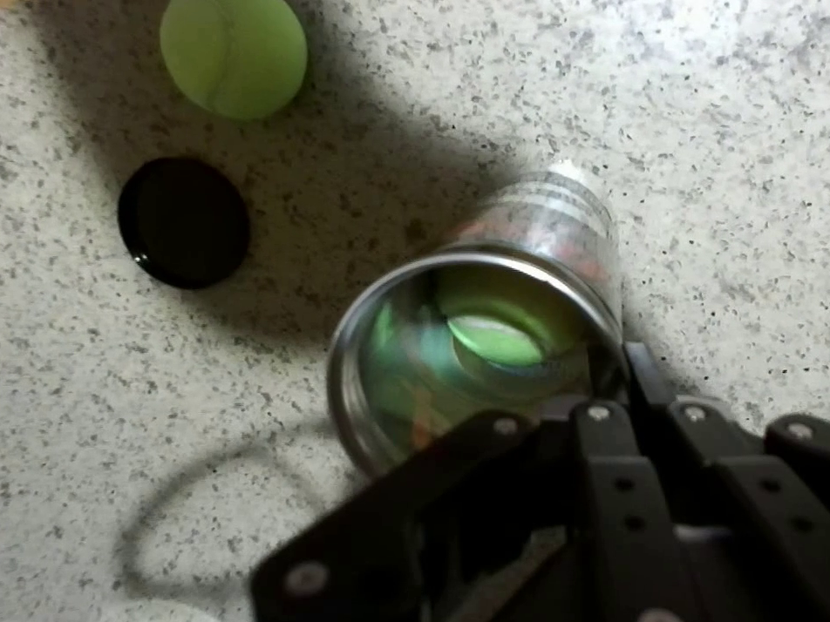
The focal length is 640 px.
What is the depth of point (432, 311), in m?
0.209
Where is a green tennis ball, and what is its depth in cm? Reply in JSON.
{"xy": [234, 57], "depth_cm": 29.6}
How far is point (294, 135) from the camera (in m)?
0.364
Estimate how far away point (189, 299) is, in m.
0.397
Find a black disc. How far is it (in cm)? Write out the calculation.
Location: (184, 224)
Endpoints: (118, 223), (249, 223)
Size in the image = 249 - 118 = 131 px
Real size ≈ 7.8 cm
Distance = focal length * real size / size in the image = 640 * 7.8 / 131 = 38.1 cm
